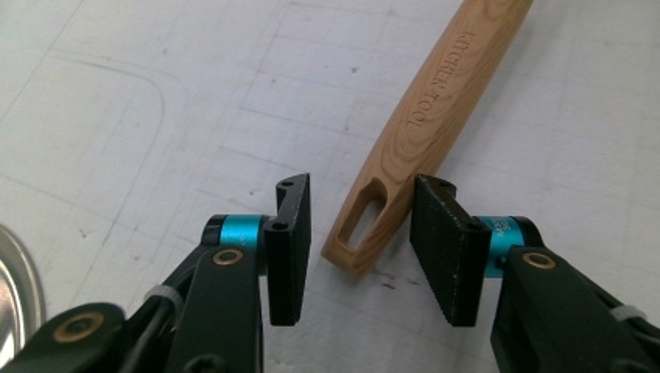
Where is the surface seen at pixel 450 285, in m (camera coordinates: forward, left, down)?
(0.074, -0.027, 0.022)

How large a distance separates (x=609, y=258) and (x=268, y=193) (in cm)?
11.3

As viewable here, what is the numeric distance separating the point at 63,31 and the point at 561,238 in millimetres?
264

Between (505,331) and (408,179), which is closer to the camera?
(505,331)

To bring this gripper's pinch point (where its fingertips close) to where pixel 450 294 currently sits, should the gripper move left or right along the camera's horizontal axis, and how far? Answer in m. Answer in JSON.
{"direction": "right", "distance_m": 0.017}

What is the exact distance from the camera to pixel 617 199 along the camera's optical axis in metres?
0.105

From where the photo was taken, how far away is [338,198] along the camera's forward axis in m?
0.124

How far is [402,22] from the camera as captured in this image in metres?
0.144

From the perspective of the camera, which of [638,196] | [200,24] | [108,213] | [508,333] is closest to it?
[508,333]

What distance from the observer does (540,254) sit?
0.220ft

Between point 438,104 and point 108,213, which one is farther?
point 108,213

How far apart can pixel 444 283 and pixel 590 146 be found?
7.8 centimetres

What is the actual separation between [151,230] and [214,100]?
6.2 centimetres

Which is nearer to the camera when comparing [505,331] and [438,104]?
[505,331]

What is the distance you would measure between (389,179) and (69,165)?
0.152 m

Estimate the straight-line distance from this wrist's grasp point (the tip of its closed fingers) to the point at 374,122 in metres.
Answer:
0.038

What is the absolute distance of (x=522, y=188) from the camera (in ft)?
0.368

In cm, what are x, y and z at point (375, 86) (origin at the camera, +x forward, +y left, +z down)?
(13.7, -1.8, -4.1)

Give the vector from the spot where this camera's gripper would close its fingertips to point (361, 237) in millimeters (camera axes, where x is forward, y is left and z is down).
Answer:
(0, -1, 9)

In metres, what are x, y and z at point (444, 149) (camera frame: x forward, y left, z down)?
(0.111, -0.037, -0.012)

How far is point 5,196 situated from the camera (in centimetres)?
16.0

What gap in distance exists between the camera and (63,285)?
0.451 feet

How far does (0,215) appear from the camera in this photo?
15.7cm

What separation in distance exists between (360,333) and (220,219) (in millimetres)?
61

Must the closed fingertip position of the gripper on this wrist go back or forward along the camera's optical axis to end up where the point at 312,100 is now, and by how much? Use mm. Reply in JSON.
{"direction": "forward", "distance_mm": 27}

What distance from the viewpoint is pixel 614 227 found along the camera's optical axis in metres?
0.103

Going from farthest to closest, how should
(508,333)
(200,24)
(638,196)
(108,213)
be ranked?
(200,24) → (108,213) → (638,196) → (508,333)
